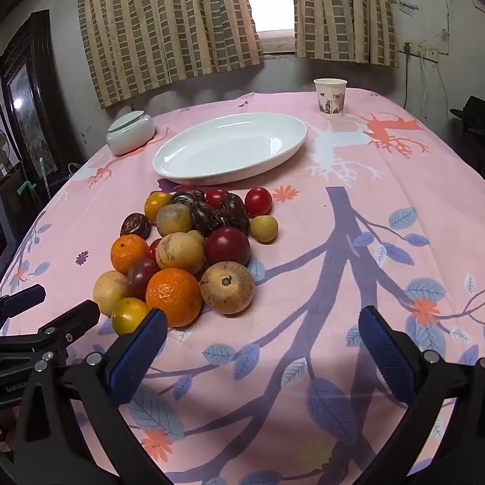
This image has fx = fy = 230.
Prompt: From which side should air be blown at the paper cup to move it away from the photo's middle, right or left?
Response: Left

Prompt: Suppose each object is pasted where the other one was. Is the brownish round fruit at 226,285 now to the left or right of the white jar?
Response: Left

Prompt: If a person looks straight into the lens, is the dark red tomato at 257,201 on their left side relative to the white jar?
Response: Yes

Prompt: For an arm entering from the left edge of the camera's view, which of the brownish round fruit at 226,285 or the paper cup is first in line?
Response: The brownish round fruit

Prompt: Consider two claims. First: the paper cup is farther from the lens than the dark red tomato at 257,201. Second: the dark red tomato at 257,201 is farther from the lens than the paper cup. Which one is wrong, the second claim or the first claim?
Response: The second claim

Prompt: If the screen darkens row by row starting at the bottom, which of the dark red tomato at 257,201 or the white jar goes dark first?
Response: The dark red tomato

